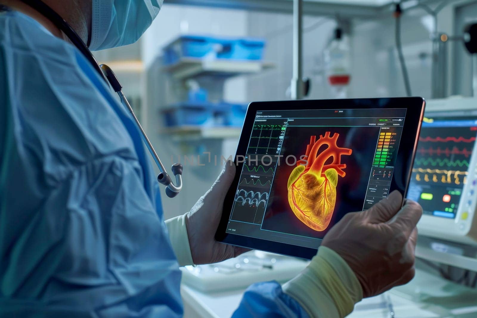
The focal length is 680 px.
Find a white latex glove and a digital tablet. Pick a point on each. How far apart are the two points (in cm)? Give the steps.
White latex glove: at (379, 243), depth ~ 84.6 cm
Digital tablet: at (316, 169), depth ~ 96.1 cm
Gap in the image plane ~ 11.2 cm
Depth gap = 96.1 - 84.6 = 11.5 cm
Straight-line distance = sqrt(gap in the image plane**2 + depth gap**2) = sqrt(11.2**2 + 11.5**2) = 16.1 cm
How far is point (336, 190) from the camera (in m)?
0.928
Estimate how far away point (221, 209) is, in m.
1.058
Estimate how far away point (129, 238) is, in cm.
75.9
